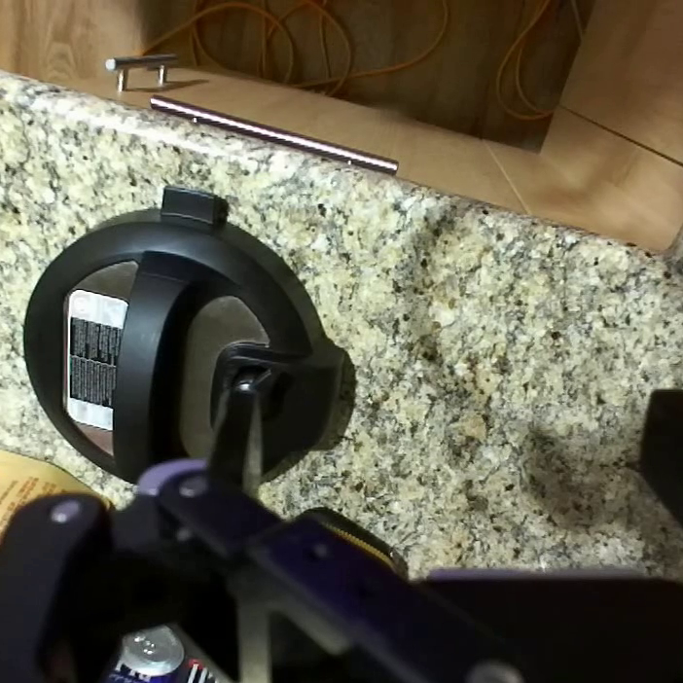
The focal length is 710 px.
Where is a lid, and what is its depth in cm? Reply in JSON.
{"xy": [159, 341], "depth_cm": 45.6}
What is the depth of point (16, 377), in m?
0.584
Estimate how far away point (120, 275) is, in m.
0.485
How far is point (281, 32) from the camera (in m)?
1.231
